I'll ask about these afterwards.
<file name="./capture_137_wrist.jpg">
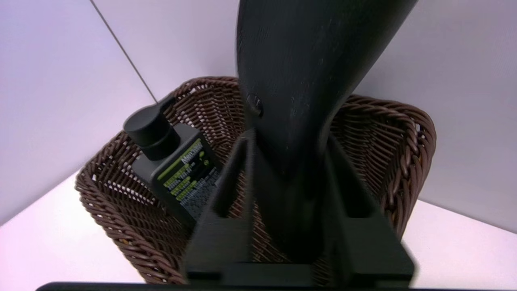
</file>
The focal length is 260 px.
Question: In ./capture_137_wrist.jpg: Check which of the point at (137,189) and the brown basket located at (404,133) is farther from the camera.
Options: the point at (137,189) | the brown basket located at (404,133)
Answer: the point at (137,189)

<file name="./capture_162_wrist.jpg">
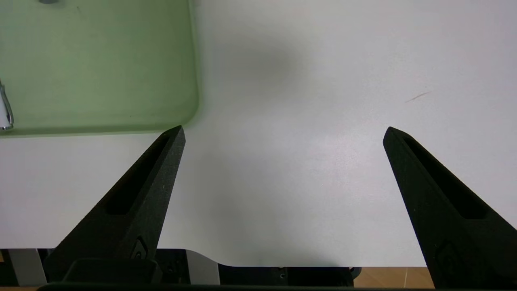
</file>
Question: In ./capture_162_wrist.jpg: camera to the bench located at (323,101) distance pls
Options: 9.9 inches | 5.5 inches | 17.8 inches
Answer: 9.9 inches

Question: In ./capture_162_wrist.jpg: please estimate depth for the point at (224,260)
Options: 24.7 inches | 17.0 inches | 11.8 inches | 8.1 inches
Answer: 11.8 inches

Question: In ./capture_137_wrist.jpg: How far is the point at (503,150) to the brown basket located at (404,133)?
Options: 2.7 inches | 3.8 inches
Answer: 2.7 inches

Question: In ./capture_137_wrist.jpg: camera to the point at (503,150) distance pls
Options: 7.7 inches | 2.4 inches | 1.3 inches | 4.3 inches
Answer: 7.7 inches

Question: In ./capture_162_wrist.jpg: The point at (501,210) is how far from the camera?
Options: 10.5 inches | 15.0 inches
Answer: 10.5 inches

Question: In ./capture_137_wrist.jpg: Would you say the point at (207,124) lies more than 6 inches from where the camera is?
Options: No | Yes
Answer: Yes

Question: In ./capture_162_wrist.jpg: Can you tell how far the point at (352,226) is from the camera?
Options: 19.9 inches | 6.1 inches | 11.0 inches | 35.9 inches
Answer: 11.0 inches

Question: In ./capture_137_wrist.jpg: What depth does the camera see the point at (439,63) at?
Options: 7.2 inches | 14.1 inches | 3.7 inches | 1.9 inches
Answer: 7.2 inches

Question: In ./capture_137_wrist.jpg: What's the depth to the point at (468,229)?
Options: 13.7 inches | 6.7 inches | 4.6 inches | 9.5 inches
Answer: 9.5 inches

